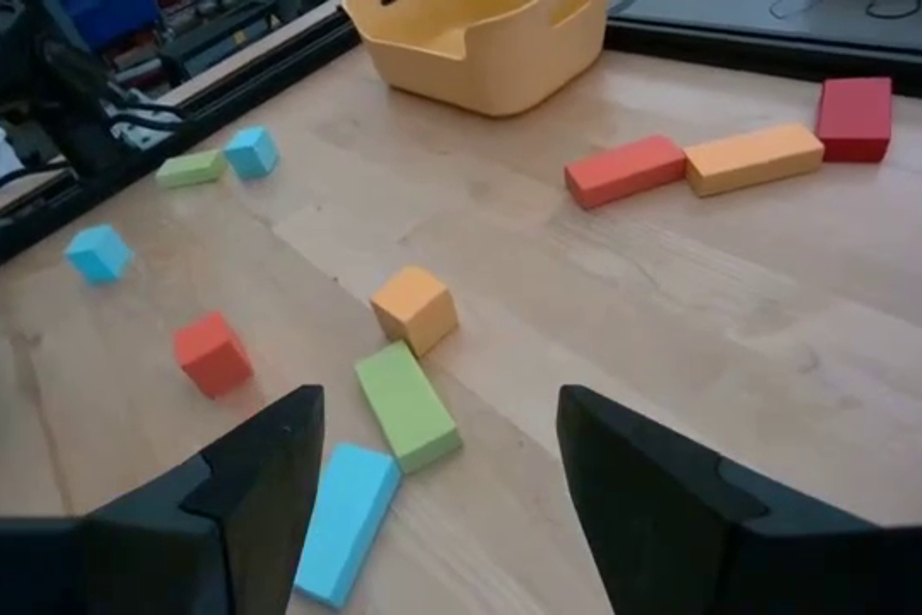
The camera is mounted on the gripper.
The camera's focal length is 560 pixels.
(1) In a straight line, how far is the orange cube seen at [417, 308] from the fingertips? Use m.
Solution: 0.164 m from the fingertips.
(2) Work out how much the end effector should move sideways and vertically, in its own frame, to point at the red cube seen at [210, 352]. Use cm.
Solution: The alignment correction needed for the red cube seen at [210, 352] in the gripper frame is 10.4 cm to the left and 6.9 cm down.
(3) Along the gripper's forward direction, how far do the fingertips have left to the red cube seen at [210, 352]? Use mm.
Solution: 171 mm forward.
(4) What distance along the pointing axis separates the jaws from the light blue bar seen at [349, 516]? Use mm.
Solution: That'd be 84 mm.
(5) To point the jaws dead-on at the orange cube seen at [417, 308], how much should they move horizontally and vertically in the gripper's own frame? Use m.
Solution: Go 0.003 m to the right and 0.039 m down.
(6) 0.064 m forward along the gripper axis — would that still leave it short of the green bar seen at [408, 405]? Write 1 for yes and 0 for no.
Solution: 1
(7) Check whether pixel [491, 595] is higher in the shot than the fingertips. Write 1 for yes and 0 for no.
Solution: 0.
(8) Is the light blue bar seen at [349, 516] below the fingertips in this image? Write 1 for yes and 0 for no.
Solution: 1.
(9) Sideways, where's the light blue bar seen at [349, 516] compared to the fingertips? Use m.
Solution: 0.026 m to the left.
